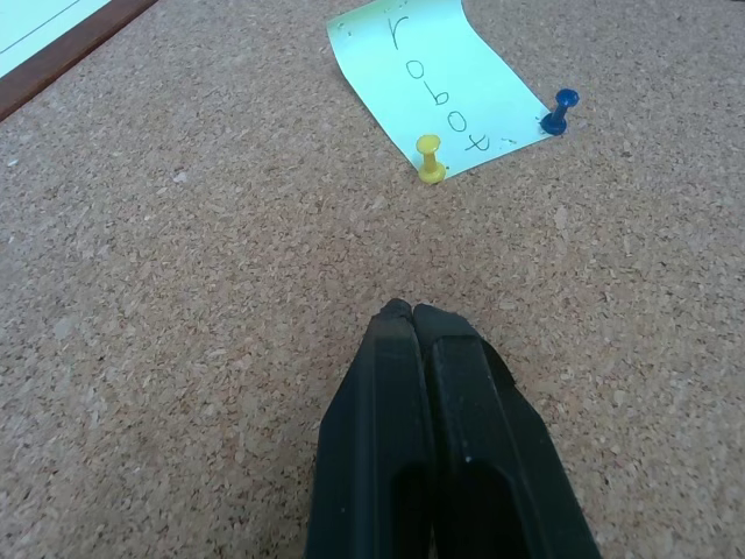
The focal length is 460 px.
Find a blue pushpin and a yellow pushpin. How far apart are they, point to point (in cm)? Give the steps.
Blue pushpin: pixel (560, 112), depth ≈ 13.8 cm
Yellow pushpin: pixel (430, 158), depth ≈ 12.6 cm
Gap across the image ≈ 4.5 cm
Depth gap = 13.8 - 12.6 = 1.2 cm
Distance = sqrt(gap across the image^2 + depth gap^2) = sqrt(4.5^2 + 1.2^2) = 4.7 cm
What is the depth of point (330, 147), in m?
0.143
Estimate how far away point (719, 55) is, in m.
0.164
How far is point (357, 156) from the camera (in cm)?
14.0
